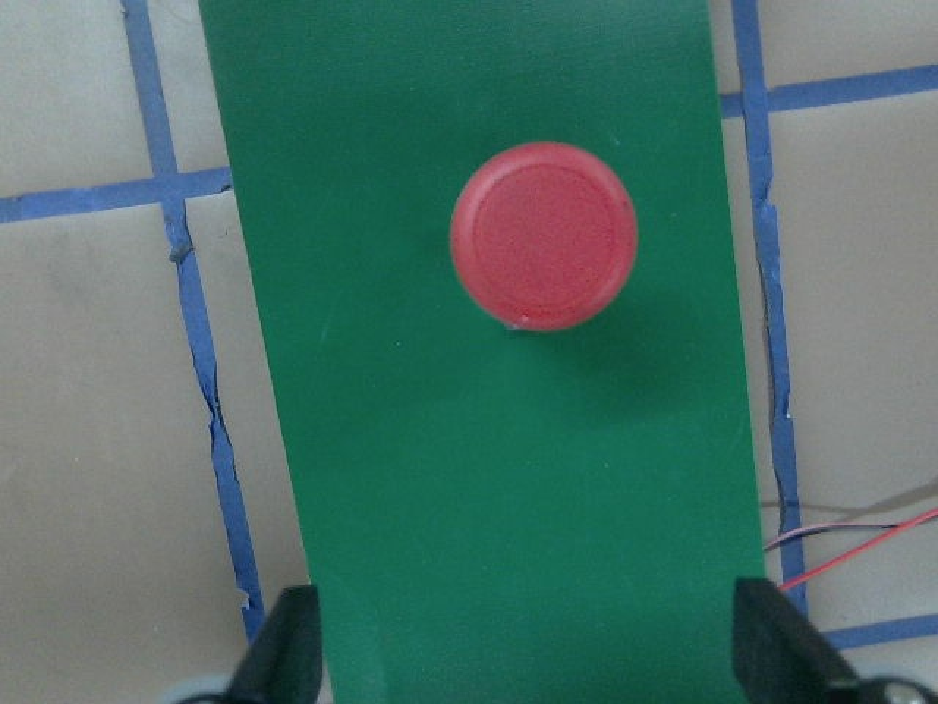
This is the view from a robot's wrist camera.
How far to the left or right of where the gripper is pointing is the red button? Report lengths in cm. 0.7 cm to the right, approximately.
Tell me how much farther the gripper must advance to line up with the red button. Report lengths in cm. That'd be 2.2 cm.
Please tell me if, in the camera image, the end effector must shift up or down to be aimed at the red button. In the picture, up.
